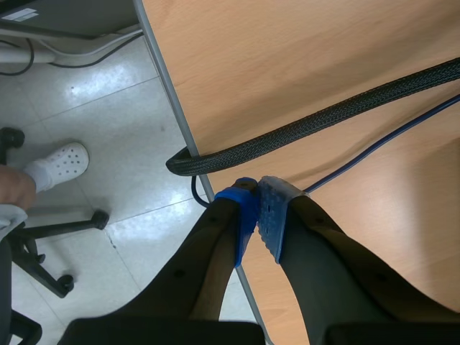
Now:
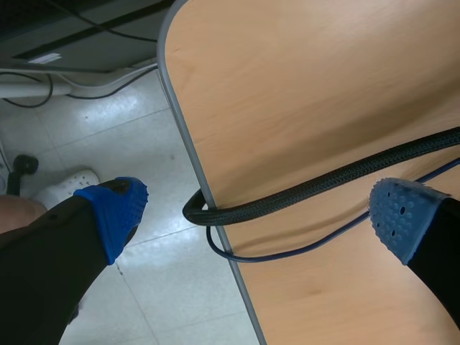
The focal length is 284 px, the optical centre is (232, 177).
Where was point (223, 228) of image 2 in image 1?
[206, 177]
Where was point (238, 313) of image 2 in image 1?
[231, 283]
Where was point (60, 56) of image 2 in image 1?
[36, 13]
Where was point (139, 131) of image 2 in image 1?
[127, 101]
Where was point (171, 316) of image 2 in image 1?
hidden
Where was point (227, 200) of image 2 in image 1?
[211, 148]
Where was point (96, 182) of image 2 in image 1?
[85, 155]
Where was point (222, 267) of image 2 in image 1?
hidden
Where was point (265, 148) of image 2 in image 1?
[249, 91]
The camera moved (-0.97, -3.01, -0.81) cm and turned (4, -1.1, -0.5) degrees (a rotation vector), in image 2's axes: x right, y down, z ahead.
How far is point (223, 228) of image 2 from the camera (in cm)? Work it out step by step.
Same point in image 1: (206, 177)
Lens distortion: small
With the camera's turn undone = (206, 177) rotated by (-4, 1.1, 0.5) degrees = (211, 197)
Shift in y = 197 − 228 = -31 px
Pixels from centre = 197 − 177 = 20 px
Depth = (focal length × move down − pixels from centre × move ahead) / shift = (284 × (-3.01) − 20 × (-0.81)) / (-31) = (-854.84 − (-16.2)) / (-31) = -838.64 / (-31) = 27.1 cm
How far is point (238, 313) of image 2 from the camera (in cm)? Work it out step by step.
Same point in image 1: (231, 283)
Lens distortion: small
With the camera's turn undone = (231, 283) rotated by (-4, 1.1, 0.5) degrees = (235, 306)
Shift in y = 306 − 313 = -7 px, too small to triangulate
Depth ≈ 118.8 cm
